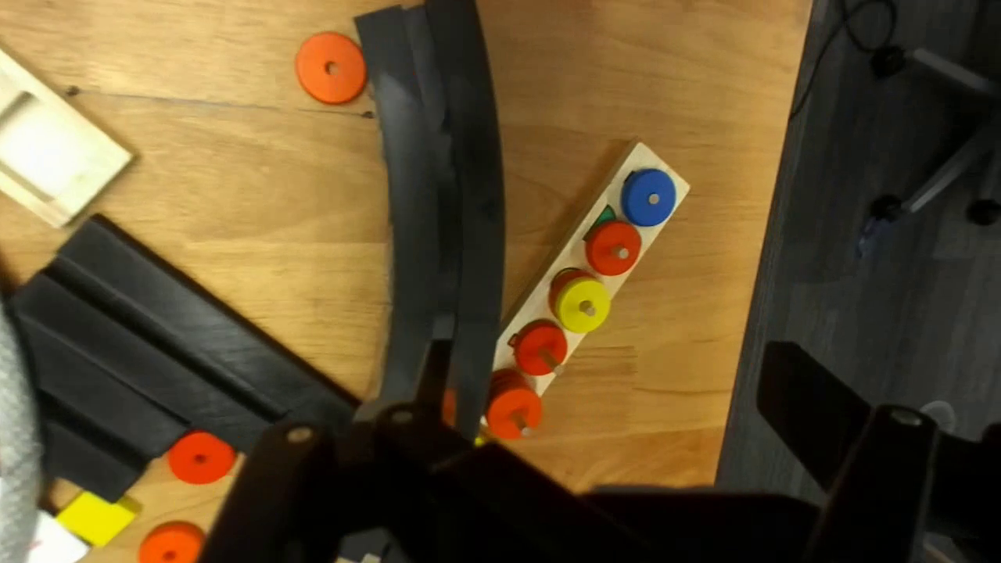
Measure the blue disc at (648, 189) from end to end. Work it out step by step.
True span ≈ 3.7 cm
Edge pixels: (648, 169), (648, 226)
Apparent span = 226 − 169 = 57 px
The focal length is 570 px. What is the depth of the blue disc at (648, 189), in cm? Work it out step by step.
Distance = focal length × true span ÷ apparent span = 570 × 3.7 ÷ 57 = 37.0 cm
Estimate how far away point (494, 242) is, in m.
0.32
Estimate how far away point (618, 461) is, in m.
0.46
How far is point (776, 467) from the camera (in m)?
1.79
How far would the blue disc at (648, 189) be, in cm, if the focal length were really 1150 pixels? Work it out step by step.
Distance = focal length × true span ÷ apparent span = 1150 × 3.7 ÷ 57 = 74.6 cm
